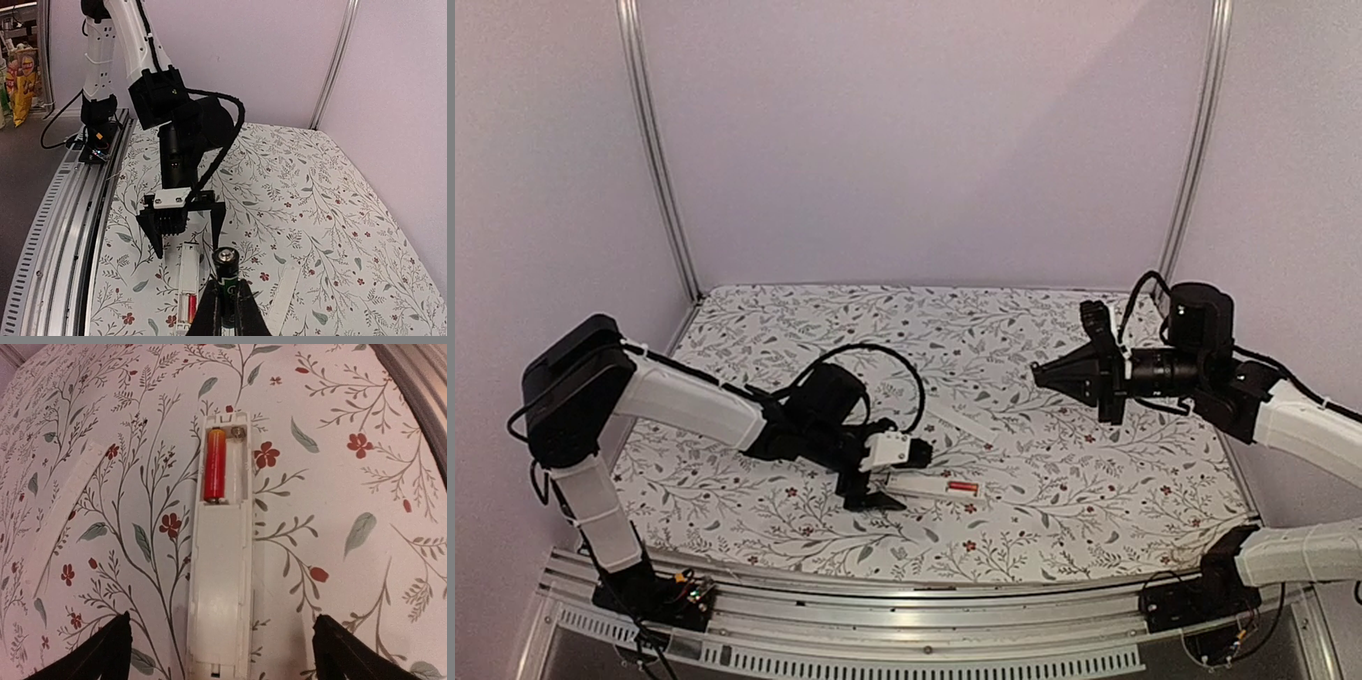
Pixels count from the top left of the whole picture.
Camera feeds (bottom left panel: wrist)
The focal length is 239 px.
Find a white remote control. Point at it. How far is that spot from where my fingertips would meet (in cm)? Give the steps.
Where the fingertips would meet: at (222, 629), depth ≈ 9.4 cm
White remote control: at (218, 575), depth ≈ 10.5 cm
Forward = object depth - fingertip depth = 10.5 - 9.4 = 1.1 cm
Right of the fingertips ≈ -0.2 cm
Down from the fingertips ≈ -2.2 cm
Straight-line distance = √(forward² + right² + down²) = √(1.1² + (-0.2)² + (-2.2)²) = 2.5 cm
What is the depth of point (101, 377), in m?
0.23
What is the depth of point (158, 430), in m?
0.17
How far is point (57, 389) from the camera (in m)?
0.26
